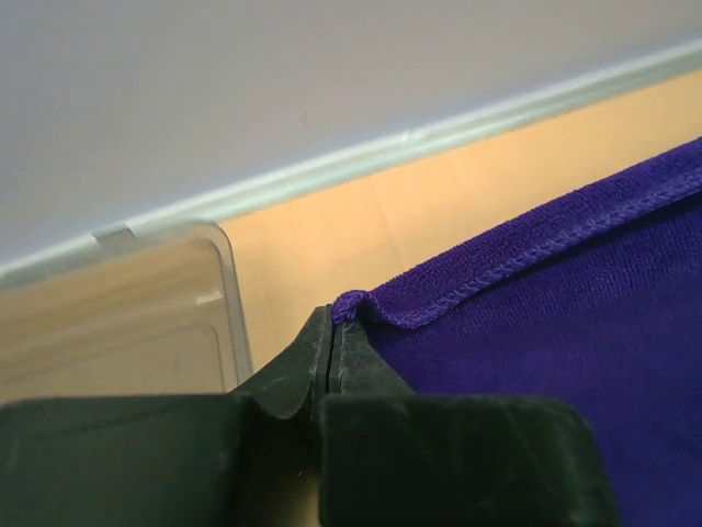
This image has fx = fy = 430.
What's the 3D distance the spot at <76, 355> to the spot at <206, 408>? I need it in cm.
52.8 centimetres
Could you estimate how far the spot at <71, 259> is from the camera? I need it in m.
0.517 metres
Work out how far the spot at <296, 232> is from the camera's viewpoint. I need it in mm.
488 millimetres
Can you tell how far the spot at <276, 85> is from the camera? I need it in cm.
42.4 centimetres
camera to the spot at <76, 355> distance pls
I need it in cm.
46.5 centimetres
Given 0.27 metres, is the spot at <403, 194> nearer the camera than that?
nope
